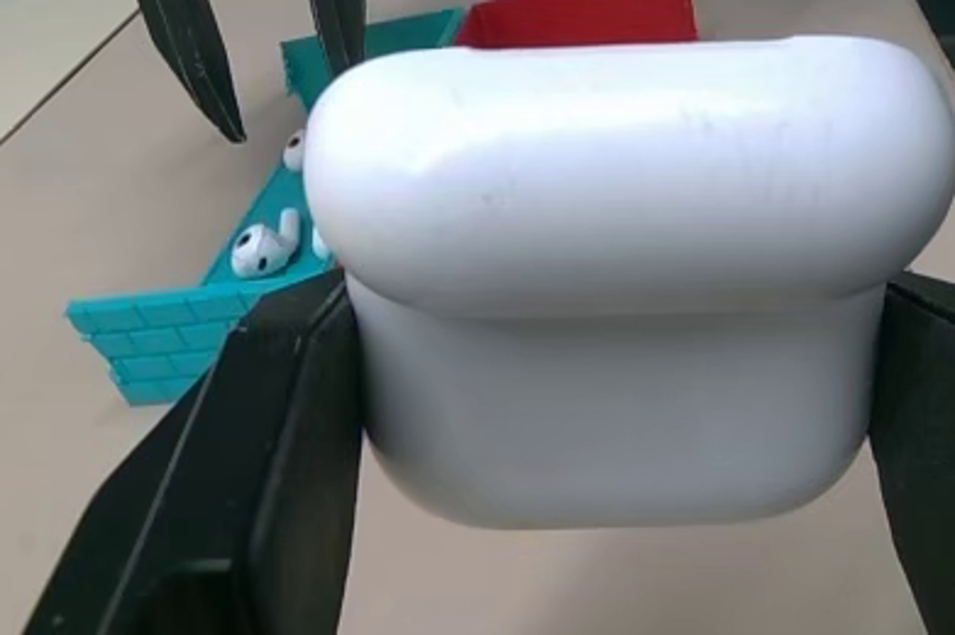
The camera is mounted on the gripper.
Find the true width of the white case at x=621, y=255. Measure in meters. ~0.045m
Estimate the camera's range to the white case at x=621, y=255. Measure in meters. ~0.072m
